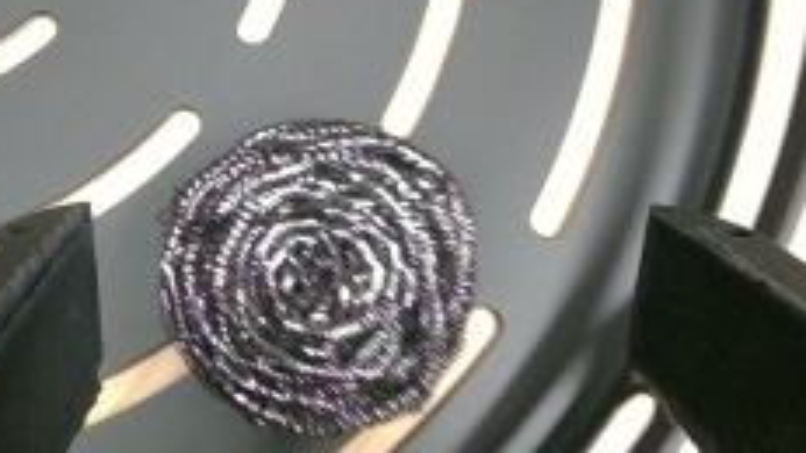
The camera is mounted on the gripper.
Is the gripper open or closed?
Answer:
The gripper is open.
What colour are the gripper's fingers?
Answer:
The gripper's fingers are black.
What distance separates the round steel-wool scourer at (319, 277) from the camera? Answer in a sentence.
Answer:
The z-distance from the camera to the round steel-wool scourer at (319, 277) is 0.129 m.
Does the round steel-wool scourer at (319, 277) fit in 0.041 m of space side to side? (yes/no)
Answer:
No.
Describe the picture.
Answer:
A round, coiled metal scourer lies on a dark grey surface with curved slots, between the two fingers of a gripper.
